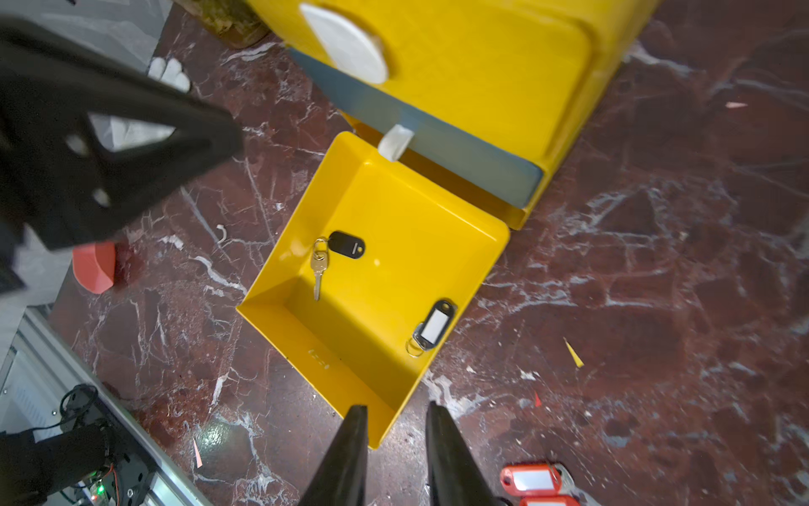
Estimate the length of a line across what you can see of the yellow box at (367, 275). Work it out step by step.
Physical size ~ 21.2 cm
Edge pixels: (304, 376), (428, 179)
Size in the image = sqrt((428 - 304)**2 + (376 - 179)**2) = 233 px
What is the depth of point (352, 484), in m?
0.07
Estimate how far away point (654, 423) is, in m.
0.23
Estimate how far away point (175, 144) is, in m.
0.15
